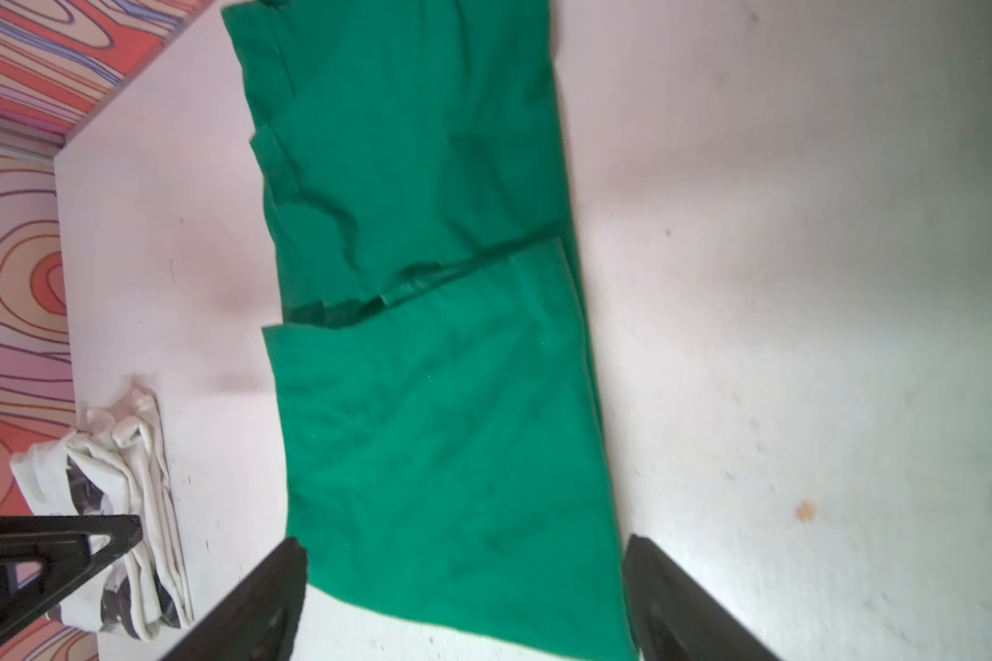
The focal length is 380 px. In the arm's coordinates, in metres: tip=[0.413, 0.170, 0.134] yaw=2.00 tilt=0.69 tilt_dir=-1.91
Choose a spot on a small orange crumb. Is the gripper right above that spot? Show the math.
Small orange crumb: pixel (808, 509)
Going straight down, the gripper lands at: (567, 453)
Error right in the image ≈ 0.091 m
Error up in the image ≈ -0.013 m
Image right, in the arm's axes = (cos(yaw), sin(yaw)) = (cos(2.00), sin(2.00)) = (-0.416, 0.909)
Image up, in the arm's axes = (-sin(yaw), cos(yaw)) = (-0.909, -0.416)
Move = error right * image right + error up * image up = 0.091 * (-0.416, 0.909) + (-0.013) * (-0.909, -0.416) = (-0.026, 0.088) m
New position = tip + move = (0.413, 0.170) + (-0.026, 0.088) = (0.387, 0.258) m
Distance to move = sqrt((-0.026)^2 + 0.088^2) = 0.092 m
Lined up (within 0.02 m)? 0.092 >= 0.02, so no
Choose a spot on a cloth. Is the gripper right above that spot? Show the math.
Cloth: pixel (454, 516)
Going straight down, the gripper lands at: (567, 453)
Error right in the image ≈ -0.065 m
Error up in the image ≈ -0.044 m
Image right, in the arm's axes = (cos(yaw), sin(yaw)) = (cos(2.00), sin(2.00)) = (-0.416, 0.909)
Image up, in the arm's axes = (-sin(yaw), cos(yaw)) = (-0.909, -0.416)
Move = error right * image right + error up * image up = -0.065 * (-0.416, 0.909) + (-0.044) * (-0.909, -0.416) = (0.067, -0.041) m
New position = tip + move = (0.413, 0.170) + (0.067, -0.041) = (0.480, 0.129) m
Distance to move = sqrt(0.067^2 + (-0.041)^2) = 0.079 m
Lined up (within 0.02 m)? 0.079 >= 0.02, so no
